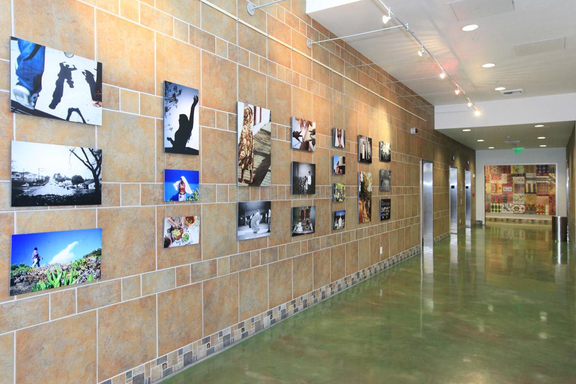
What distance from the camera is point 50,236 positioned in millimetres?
2804

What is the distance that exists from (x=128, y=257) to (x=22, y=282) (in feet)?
2.65

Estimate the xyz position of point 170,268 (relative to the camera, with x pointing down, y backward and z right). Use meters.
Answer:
(0.69, -3.74, -1.06)

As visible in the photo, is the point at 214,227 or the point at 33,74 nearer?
the point at 33,74

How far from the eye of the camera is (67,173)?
2.90 meters

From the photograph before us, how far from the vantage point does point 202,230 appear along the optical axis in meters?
4.08

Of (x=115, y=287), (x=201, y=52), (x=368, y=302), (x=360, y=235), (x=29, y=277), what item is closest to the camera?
(x=29, y=277)

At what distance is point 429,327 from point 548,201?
20.8 m

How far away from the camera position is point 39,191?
2.76m

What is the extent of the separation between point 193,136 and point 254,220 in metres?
1.30

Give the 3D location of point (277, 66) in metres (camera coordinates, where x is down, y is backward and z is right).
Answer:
(-1.59, -5.21, -0.13)

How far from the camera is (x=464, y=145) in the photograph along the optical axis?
17.3 m

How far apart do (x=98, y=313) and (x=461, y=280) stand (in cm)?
653

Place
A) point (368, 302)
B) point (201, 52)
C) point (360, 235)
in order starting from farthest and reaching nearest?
point (360, 235) → point (368, 302) → point (201, 52)

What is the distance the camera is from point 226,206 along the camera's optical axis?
437cm

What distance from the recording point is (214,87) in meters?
4.22

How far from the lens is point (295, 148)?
218 inches

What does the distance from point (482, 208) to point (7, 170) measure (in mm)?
20088

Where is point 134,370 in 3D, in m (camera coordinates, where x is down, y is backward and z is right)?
(1.48, -3.41, -1.27)

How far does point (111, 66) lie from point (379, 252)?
646cm

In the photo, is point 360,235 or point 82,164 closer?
point 82,164

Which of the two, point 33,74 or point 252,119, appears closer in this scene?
point 33,74

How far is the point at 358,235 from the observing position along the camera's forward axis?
24.3 ft
